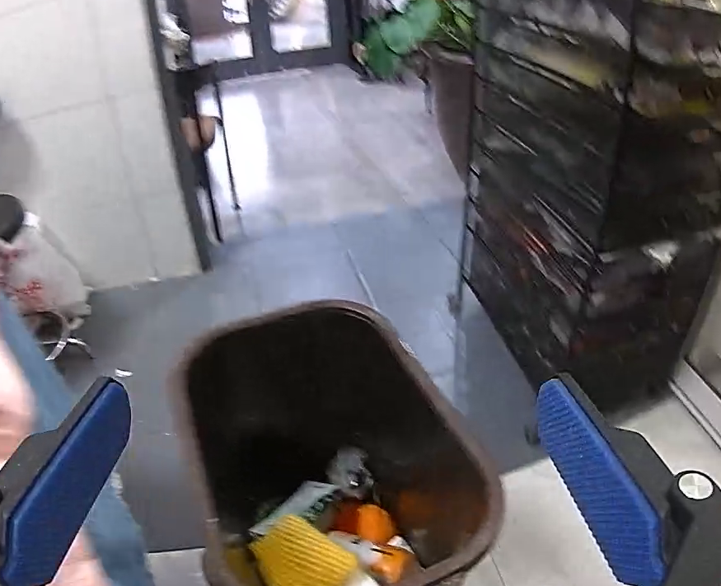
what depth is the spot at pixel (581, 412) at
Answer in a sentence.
The estimated depth of the spot at pixel (581, 412) from the camera is 9.9 centimetres.
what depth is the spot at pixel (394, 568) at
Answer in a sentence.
The estimated depth of the spot at pixel (394, 568) from the camera is 48.0 centimetres.
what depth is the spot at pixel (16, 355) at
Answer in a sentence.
The estimated depth of the spot at pixel (16, 355) from the camera is 42.2 centimetres.
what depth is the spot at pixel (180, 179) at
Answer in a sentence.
The estimated depth of the spot at pixel (180, 179) from the camera is 130.3 centimetres.
